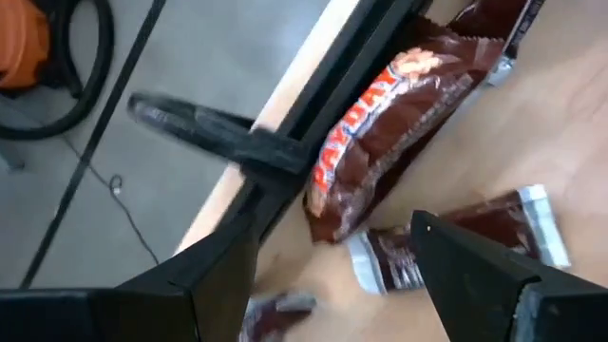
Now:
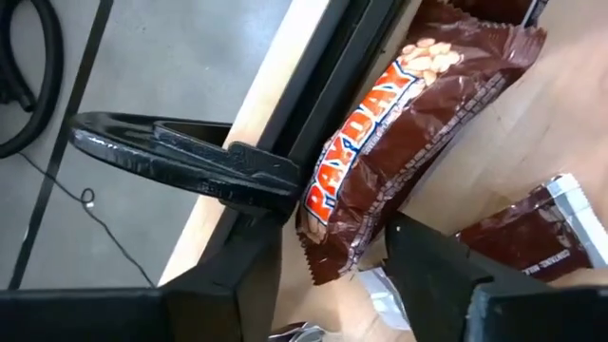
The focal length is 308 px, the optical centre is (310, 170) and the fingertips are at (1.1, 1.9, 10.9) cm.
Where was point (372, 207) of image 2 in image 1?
[364, 181]
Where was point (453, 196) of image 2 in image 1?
[440, 187]
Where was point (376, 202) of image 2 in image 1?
[367, 177]
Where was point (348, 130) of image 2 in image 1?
[347, 119]
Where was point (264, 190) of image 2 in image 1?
[279, 168]
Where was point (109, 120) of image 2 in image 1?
[159, 100]
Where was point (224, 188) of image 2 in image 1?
[248, 158]
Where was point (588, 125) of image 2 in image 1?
[553, 138]
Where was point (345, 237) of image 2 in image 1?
[339, 207]
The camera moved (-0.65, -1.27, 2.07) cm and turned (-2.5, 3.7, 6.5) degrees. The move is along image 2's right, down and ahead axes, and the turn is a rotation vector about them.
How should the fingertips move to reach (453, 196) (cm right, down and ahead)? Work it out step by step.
Same point in image 1: (440, 187)
Lens distortion: small
With the camera's turn undone = (440, 187) rotated by (2.5, -3.7, -6.5) degrees = (417, 160)
Disparity in x = 417 − 453 = -36 px
Pixels from centre = 417 − 310 = 107 px
Depth = (focal length × move right − pixels from centre × move ahead) ÷ disparity = (308 × (-0.65) − 107 × 2.07) ÷ (-36) = (-200.2 − 221.49) ÷ (-36) = -421.69 ÷ (-36) = 11.7 cm
Right of the camera = (x − centre x) × depth ÷ focal length = (453 − 310) × 11.7 ÷ 308 = 5.4 cm
Down from the camera = (y − centre y) × depth ÷ focal length = (196 − 170) × 11.7 ÷ 308 = 1.0 cm
From the fingertips = (right, down, depth) − fingertips = (5.4, 1.0, 11.7) − (1.1, 1.9, 10.9) = (4.3, -0.9, 0.8) cm
Between the fingers? maybe
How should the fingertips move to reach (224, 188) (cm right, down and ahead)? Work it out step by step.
Same point in image 1: (248, 158)
Lens distortion: small
With the camera's turn undone = (248, 158) rotated by (2.5, -3.7, -6.5) degrees = (225, 153)
Disparity in y = 153 − 188 = -35 px
Pixels from centre = 153 − 170 = -17 px
Depth = (focal length × move down − pixels from centre × move ahead) ÷ disparity = (308 × (-1.27) − (-17) × 2.07) ÷ (-35) = (-391.16 − (-35.19)) ÷ (-35) = -355.97 ÷ (-35) = 10.2 cm
Right of the camera = (x − centre x) × depth ÷ focal length = (224 − 310) × 10.2 ÷ 308 = -2.8 cm
Down from the camera = (y − centre y) × depth ÷ focal length = (188 − 170) × 10.2 ÷ 308 = 0.6 cm
From the fingertips = (right, down, depth) − fingertips = (-2.8, 0.6, 10.2) − (1.1, 1.9, 10.9) = (-3.9, -1.3, -0.7) cm
Between the fingers? maybe
